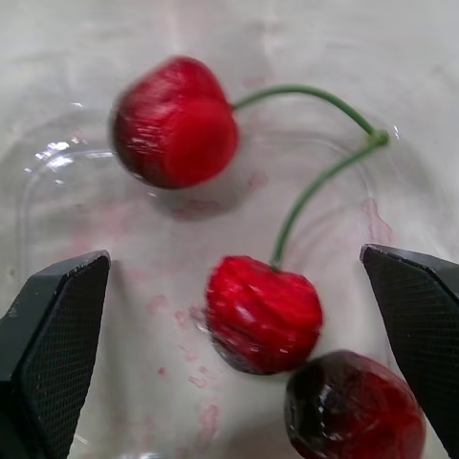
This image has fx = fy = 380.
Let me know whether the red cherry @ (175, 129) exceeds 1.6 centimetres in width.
Yes
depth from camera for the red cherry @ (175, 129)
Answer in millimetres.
Approximately 89 millimetres
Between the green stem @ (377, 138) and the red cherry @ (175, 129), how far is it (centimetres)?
Approximately 6.8 centimetres
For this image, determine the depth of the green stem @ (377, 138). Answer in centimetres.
Approximately 11.7 centimetres
